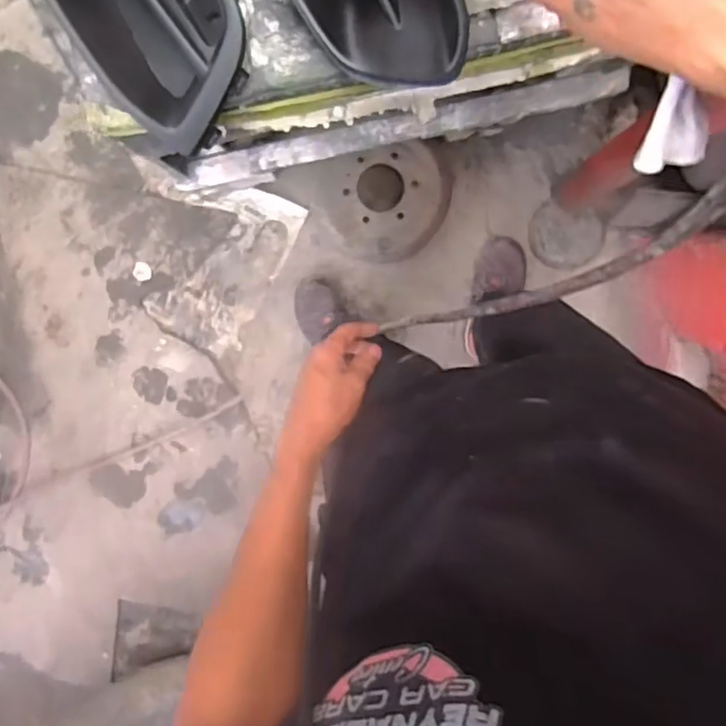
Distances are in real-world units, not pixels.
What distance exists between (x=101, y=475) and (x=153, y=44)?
1.166 meters

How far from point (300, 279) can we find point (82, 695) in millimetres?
1167

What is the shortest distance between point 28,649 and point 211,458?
2.229 feet

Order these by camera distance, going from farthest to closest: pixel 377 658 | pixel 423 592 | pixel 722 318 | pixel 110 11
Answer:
1. pixel 722 318
2. pixel 110 11
3. pixel 423 592
4. pixel 377 658

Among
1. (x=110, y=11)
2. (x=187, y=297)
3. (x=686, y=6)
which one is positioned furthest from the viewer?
(x=187, y=297)

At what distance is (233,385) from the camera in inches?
54.20

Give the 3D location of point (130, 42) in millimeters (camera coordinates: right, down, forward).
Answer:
(-204, -281, 488)

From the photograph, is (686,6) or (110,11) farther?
(110,11)

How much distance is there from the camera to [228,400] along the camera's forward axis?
1388 millimetres

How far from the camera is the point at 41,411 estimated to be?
138.7cm

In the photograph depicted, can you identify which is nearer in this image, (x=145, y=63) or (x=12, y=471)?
(x=145, y=63)

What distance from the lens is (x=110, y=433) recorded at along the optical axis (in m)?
1.401

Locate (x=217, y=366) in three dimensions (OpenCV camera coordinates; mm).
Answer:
(-335, -1, 1366)

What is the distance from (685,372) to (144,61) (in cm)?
103.1

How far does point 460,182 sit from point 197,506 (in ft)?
3.122

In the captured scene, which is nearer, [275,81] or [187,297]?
[275,81]

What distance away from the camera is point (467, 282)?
1.329 meters

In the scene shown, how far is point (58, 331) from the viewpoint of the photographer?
1320mm

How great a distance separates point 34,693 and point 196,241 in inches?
50.33

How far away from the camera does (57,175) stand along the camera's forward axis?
1.242 metres

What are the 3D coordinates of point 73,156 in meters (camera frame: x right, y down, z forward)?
(-0.638, -0.455, 1.241)

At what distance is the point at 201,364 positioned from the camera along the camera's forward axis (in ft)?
4.489

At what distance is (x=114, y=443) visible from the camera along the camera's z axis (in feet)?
4.622
